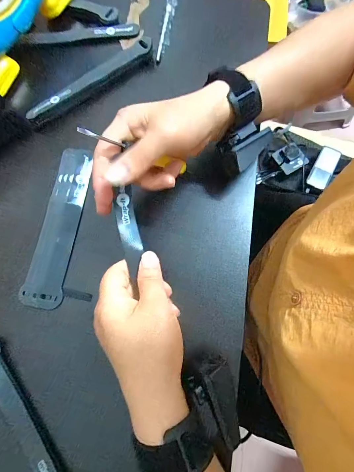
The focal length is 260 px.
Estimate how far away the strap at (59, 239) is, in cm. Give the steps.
Edges: (86, 151), (36, 308)
Actual size ~ 20.5 cm
Size in pixels = sqrt((86 - 36)**2 + (308 - 151)**2) = 165 px
Depth = focal length * actual size / size in pixels = 260 * 20.5 / 165 = 32.3 cm
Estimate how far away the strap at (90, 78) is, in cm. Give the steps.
Edges: (31, 122), (152, 43)
Actual size ~ 20.0 cm
Size in pixels = sqrt((152 - 31)**2 + (122 - 43)**2) = 145 px
Depth = focal length * actual size / size in pixels = 260 * 20.0 / 145 = 35.9 cm
